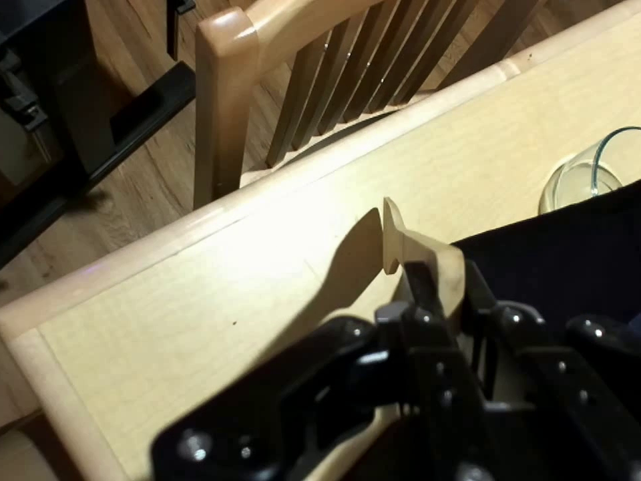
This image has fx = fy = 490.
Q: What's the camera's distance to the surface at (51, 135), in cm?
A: 93 centimeters
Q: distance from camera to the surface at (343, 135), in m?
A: 0.72 meters
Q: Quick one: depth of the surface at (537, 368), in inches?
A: 4 inches
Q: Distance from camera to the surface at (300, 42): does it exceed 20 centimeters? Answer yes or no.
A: Yes
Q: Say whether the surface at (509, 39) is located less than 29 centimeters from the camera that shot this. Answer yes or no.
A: No
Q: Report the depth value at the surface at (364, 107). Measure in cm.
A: 71 centimeters
